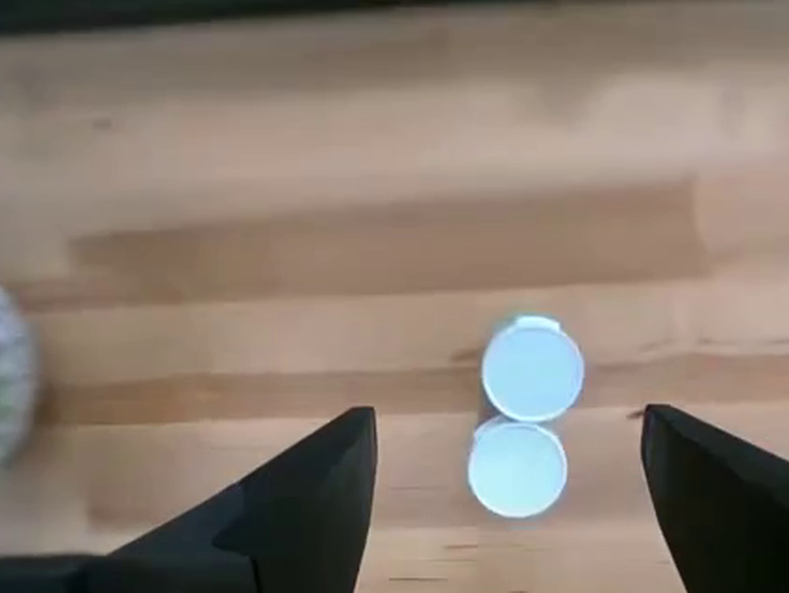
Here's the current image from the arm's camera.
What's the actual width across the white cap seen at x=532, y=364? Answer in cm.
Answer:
2.6 centimetres
